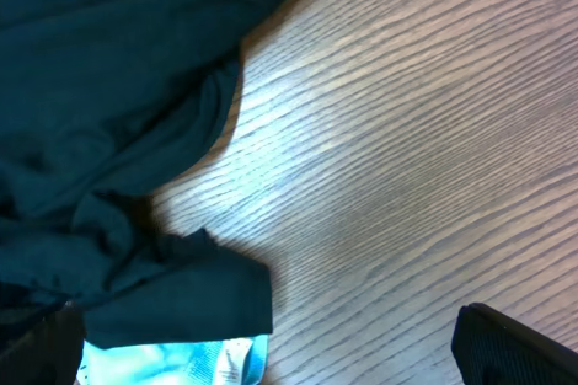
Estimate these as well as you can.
offset from gripper axis to the dark fabric at <57, 85>: 16.2 centimetres left and 0.9 centimetres up
forward distance from fingertips along the approach axis to the dark fabric at <57, 85>: 23.1 centimetres
